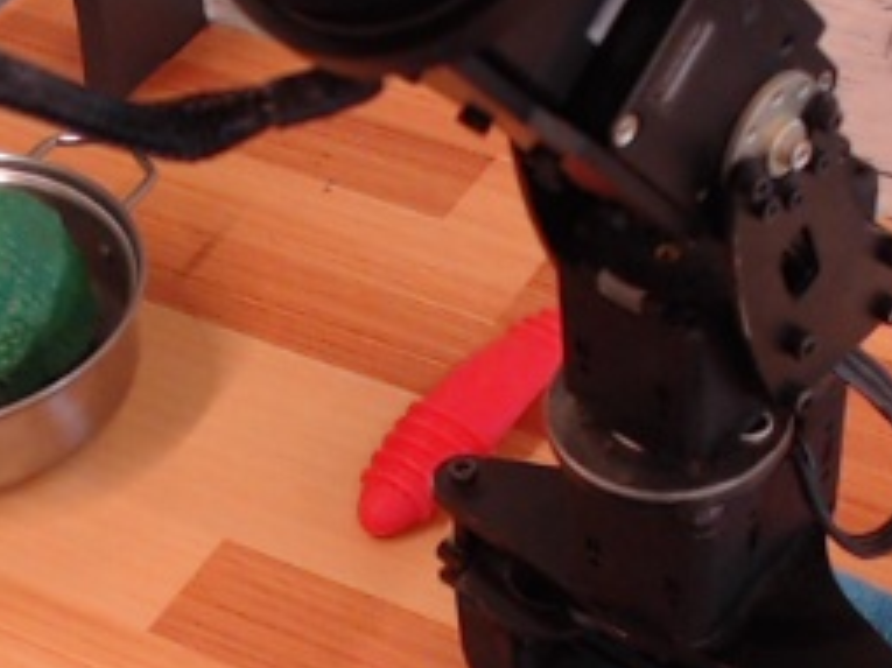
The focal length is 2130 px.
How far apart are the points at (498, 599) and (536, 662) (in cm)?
2.3
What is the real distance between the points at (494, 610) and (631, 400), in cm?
7.9
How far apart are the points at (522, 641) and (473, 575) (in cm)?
1.5
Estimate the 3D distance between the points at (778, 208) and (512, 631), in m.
0.130
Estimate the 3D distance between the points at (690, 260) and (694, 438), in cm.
2.8
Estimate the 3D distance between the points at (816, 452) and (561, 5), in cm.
13.8
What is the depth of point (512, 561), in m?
0.394
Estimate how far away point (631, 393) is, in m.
0.327
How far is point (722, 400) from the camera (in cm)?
32.3
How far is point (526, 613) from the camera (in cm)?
39.8
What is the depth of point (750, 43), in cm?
27.1
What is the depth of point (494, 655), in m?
0.400
